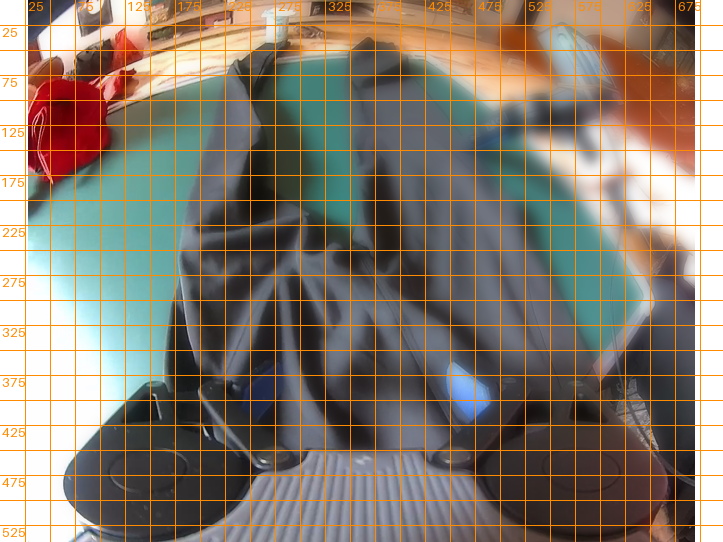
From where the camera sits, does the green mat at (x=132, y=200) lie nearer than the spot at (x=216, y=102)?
yes
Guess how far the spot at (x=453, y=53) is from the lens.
57.7 cm
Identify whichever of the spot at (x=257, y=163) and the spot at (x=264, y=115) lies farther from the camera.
the spot at (x=264, y=115)
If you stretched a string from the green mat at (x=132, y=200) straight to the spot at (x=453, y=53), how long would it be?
74.6 cm
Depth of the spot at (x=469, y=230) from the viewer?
25.2 cm
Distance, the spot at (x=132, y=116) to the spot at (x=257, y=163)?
24.9 cm
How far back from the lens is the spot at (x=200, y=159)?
24.9 cm
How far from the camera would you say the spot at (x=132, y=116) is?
28.1 cm
